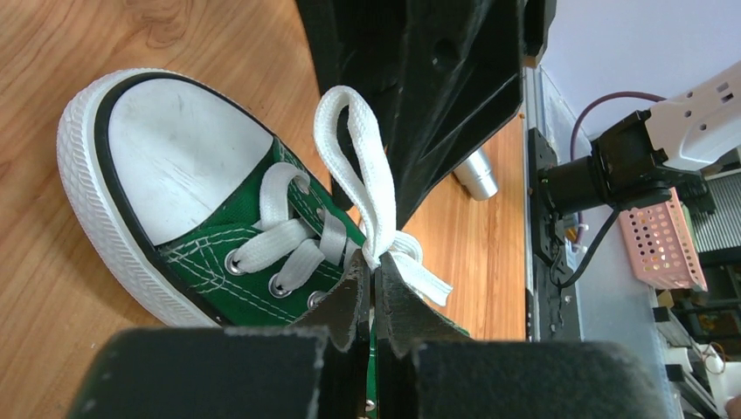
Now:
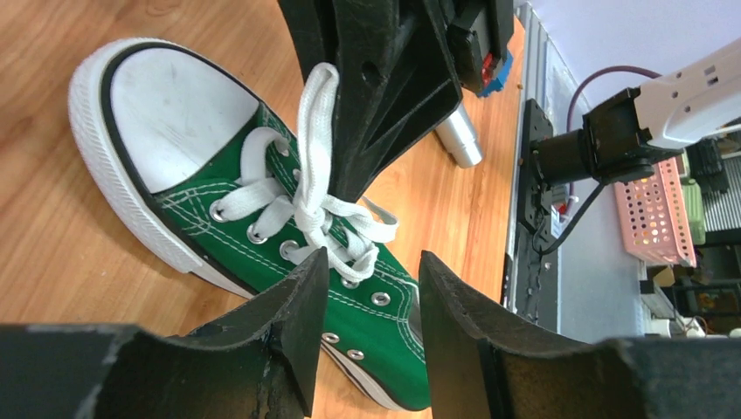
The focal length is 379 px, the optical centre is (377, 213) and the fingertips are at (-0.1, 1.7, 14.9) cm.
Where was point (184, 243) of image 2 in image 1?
[193, 303]
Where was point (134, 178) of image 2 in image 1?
[133, 228]
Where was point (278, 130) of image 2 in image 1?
[295, 166]
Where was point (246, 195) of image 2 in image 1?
[268, 242]
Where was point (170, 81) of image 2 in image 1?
[177, 114]
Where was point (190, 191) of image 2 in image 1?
[200, 241]
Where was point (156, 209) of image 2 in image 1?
[160, 263]
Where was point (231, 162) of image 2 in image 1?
[248, 204]
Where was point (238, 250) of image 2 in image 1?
[259, 306]
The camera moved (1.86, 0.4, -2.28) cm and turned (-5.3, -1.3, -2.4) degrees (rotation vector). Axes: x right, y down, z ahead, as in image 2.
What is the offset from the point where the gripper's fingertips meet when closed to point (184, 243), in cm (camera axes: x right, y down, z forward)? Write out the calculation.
In image 1: (193, 303)
Lens distortion: small
Corrected for the turn = (193, 303) rotated by (5.3, 1.3, 2.4) degrees = (204, 259)
Disparity in x = 204 - 184 = 20 px
Pixels from centre = 204 - 377 = -173 px
Depth = (focal length · move right - pixels from centre · move ahead) / disparity = (379 · 1.86 - (-173) · (-2.28)) / 20 = (704.94 - 394.44) / 20 = 310.5 / 20 = 15.5 cm
Right of the camera = (x - centre x) · depth / focal length = (184 - 377) · 15.5 / 379 = -7.9 cm
Down from the camera = (y - centre y) · depth / focal length = (243 - 213) · 15.5 / 379 = 1.2 cm
Offset = (right, down, depth) - fingertips = (-7.9, 1.2, 15.5) - (-0.1, 1.7, 14.9) = (-7.8, -0.5, 0.6) cm
If I closed now, would that point be between the fingertips? no
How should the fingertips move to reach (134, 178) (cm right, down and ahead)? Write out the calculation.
In image 1: (133, 228)
Lens distortion: small, but the point shifts too little to triangulate reliably
Estimated depth ≈ 14.4 cm
Right of the camera = (x - centre x) · depth / focal length = (134 - 377) · 14.4 / 379 = -9.2 cm
Down from the camera = (y - centre y) · depth / focal length = (178 - 213) · 14.4 / 379 = -1.3 cm
Offset = (right, down, depth) - fingertips = (-9.2, -1.3, 14.4) - (-0.1, 1.7, 14.9) = (-9.1, -3.0, -0.5) cm
If I closed now, would that point be between the fingertips? no
